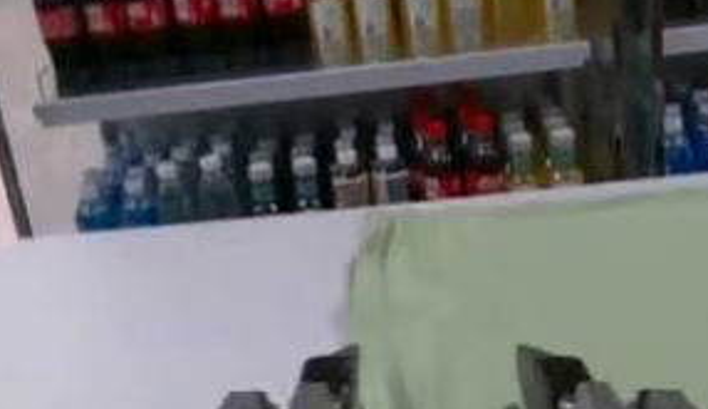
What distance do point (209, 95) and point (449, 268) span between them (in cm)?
86.9

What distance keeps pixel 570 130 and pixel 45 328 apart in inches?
41.03

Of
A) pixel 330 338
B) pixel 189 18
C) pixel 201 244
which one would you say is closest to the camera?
pixel 330 338

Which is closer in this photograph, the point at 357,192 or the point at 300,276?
the point at 300,276

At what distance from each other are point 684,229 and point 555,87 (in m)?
1.046

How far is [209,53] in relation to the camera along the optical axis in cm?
126.9

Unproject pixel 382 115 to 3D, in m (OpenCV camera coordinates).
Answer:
(0.053, -0.162, 1.470)

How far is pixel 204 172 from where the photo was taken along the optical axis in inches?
51.89

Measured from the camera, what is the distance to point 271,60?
4.183 ft

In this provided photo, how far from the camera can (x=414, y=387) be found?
13.68 inches

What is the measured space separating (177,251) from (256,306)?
0.096 meters

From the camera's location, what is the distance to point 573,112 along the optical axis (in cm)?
137.4

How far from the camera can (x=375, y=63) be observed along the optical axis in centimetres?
126.4

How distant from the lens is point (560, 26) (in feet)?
4.088

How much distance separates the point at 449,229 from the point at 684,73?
3.788 feet

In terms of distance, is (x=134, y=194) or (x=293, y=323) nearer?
(x=293, y=323)

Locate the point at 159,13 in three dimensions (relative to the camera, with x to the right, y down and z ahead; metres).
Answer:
(-0.292, -0.288, 1.233)

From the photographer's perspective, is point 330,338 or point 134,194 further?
point 134,194

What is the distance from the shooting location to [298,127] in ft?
4.969

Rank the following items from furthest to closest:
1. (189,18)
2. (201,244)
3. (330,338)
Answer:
(189,18)
(201,244)
(330,338)

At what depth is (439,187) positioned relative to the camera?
4.327 feet

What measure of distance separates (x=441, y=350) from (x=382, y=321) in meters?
0.038

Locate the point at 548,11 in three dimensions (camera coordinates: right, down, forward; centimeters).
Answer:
(30.3, -30.1, 124.1)
